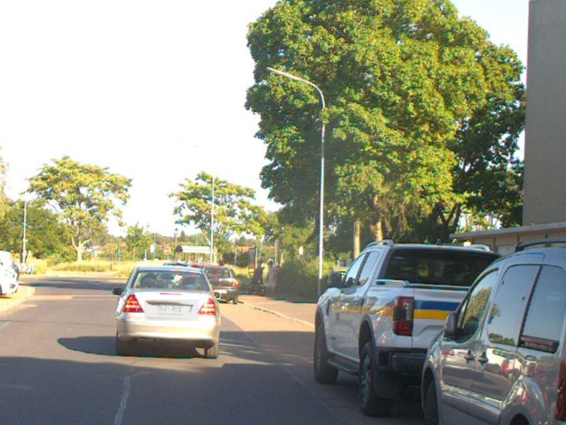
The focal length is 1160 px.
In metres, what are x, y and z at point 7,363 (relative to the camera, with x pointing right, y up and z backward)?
(-4.07, -2.13, -16.79)

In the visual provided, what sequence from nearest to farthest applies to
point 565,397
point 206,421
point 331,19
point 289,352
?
1. point 565,397
2. point 206,421
3. point 289,352
4. point 331,19

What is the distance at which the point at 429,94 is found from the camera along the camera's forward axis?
47115 millimetres

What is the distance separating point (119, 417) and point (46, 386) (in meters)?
2.86

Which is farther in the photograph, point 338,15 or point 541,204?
point 541,204

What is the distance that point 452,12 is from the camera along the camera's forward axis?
49235mm

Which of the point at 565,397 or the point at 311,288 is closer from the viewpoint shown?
the point at 565,397

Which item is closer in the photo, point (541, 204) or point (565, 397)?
point (565, 397)

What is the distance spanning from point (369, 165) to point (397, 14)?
25.0 feet

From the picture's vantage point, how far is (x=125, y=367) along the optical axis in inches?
659

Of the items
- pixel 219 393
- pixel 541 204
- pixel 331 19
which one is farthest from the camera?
pixel 541 204

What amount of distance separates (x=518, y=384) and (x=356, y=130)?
38997 millimetres

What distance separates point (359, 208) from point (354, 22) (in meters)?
7.72

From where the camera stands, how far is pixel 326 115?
47.1 m

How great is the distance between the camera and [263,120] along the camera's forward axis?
51346mm

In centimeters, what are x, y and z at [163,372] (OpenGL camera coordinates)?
(-167, -214, -1609)

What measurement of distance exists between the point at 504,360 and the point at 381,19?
4614 centimetres

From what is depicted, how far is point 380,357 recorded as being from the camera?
12.2 m

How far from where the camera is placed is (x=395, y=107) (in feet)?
165

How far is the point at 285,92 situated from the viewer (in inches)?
1911

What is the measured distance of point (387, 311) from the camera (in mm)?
12083

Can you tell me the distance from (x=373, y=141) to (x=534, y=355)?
131 feet

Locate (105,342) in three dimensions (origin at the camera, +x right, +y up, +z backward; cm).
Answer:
(-331, -231, -2141)
